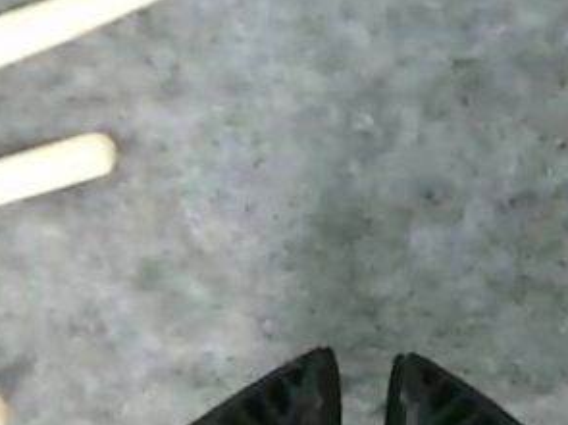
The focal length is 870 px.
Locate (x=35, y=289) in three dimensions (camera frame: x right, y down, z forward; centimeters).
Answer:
(-3.5, 1.1, 12.9)

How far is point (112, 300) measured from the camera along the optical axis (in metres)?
0.128

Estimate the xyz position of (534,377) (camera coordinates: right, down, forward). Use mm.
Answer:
(36, 24, 123)

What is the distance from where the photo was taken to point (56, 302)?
12.9cm

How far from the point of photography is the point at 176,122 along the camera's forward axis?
0.398 ft

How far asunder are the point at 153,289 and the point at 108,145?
0.022 metres

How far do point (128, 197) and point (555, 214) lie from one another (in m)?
0.059

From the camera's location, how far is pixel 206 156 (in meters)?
0.122

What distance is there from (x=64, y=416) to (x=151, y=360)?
0.016 metres

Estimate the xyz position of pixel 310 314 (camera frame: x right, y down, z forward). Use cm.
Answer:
(0.4, 1.5, 12.5)

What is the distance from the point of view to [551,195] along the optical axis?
0.117 m

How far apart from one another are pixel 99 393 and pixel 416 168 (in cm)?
5.7

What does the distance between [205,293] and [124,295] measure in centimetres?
1.2

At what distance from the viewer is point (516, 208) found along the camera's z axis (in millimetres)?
118

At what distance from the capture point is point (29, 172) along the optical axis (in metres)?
0.122

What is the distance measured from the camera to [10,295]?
13.0cm

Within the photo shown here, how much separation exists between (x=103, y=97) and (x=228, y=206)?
0.073 feet

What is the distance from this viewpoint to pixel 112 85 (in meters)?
0.121
